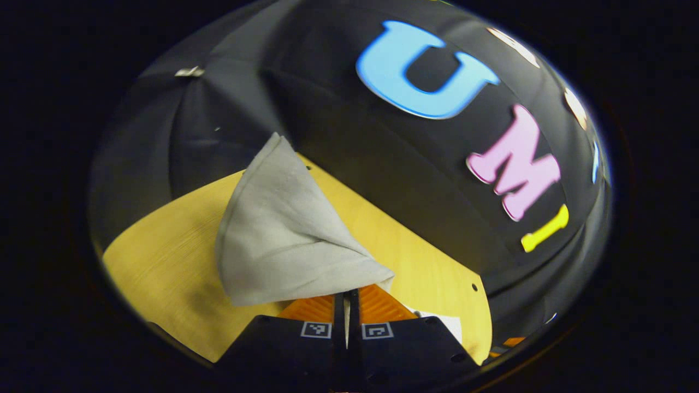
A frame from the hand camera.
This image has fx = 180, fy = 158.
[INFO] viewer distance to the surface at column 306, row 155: 62.3 centimetres
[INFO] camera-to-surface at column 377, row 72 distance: 30.9 centimetres
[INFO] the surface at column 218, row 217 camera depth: 25.7 centimetres
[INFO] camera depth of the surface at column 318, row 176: 59.9 centimetres
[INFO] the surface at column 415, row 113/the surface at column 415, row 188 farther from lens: the surface at column 415, row 188
